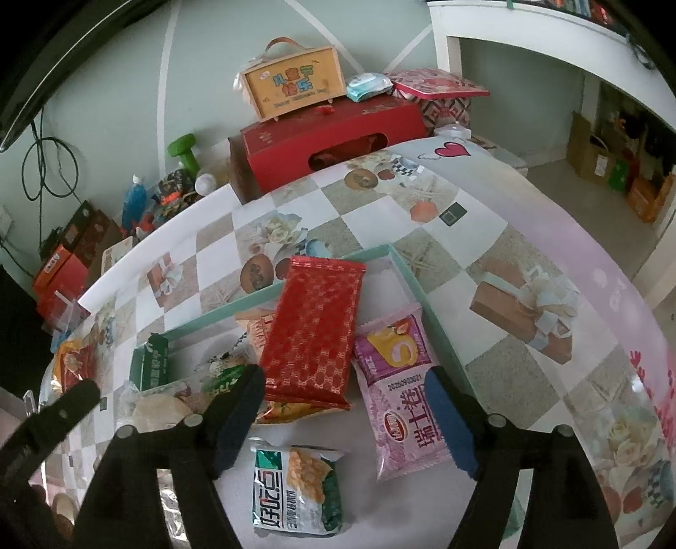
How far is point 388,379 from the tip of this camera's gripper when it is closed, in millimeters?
29

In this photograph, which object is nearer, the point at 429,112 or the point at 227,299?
the point at 227,299

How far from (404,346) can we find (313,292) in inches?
2.94

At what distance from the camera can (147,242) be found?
327mm

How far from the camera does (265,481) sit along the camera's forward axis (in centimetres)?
12.7

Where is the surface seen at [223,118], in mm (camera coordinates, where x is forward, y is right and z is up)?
(465, -285, 429)

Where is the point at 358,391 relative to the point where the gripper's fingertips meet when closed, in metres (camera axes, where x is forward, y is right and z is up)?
(0.034, 0.009, -0.025)

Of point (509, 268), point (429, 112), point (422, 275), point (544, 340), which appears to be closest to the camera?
point (544, 340)

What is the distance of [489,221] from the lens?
19.6 cm

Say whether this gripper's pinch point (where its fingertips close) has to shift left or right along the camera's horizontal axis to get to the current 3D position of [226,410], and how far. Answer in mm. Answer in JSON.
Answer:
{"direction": "left", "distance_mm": 39}

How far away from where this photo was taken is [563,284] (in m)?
0.14

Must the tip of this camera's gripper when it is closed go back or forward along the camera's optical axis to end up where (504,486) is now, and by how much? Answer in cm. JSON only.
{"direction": "back", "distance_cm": 8.7}

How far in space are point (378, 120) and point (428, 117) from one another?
16.7 centimetres

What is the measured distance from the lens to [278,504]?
0.12 meters

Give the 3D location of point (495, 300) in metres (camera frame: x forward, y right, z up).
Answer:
(0.178, 0.120, -0.002)

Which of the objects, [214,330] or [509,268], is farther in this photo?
[214,330]

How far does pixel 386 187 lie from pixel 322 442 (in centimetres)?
27.3

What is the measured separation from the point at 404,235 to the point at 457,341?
0.12m

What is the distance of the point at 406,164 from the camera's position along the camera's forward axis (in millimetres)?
296

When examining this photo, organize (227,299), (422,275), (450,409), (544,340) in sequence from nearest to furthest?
(450,409) → (544,340) → (422,275) → (227,299)

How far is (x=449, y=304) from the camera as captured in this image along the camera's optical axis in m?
0.19

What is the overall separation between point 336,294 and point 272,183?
30.3 centimetres

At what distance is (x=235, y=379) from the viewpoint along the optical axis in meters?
0.18

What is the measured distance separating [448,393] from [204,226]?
39.8cm

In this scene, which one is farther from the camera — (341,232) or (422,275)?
(341,232)

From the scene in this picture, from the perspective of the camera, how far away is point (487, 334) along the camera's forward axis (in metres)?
0.17

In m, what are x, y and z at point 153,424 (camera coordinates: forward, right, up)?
(0.121, -0.123, -0.082)
